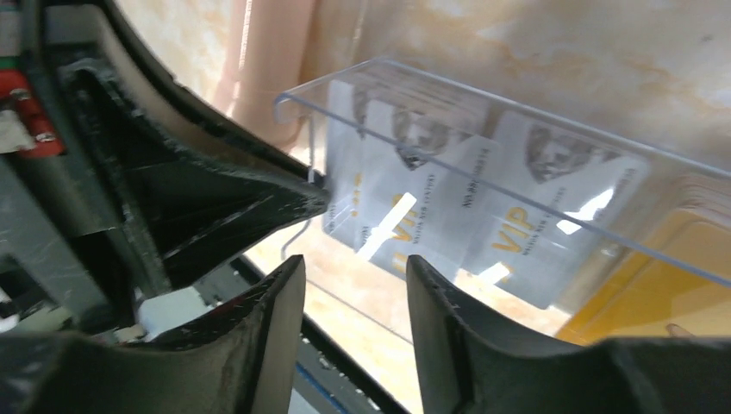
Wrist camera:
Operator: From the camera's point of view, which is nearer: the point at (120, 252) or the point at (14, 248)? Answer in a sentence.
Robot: Between the point at (120, 252) and the point at (14, 248), the one more in the foreground is the point at (14, 248).
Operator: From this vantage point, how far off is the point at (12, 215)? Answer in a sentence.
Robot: The distance between the lens and the point at (12, 215) is 85 mm.
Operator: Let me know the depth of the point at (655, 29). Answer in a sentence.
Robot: The distance from the camera to the point at (655, 29) is 114 mm.
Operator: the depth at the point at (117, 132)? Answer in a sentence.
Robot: The scene depth at the point at (117, 132) is 94 mm.
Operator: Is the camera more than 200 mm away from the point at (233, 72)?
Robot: No
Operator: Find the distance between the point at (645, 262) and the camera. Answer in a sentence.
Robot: The distance between the camera and the point at (645, 262) comes out to 113 mm.
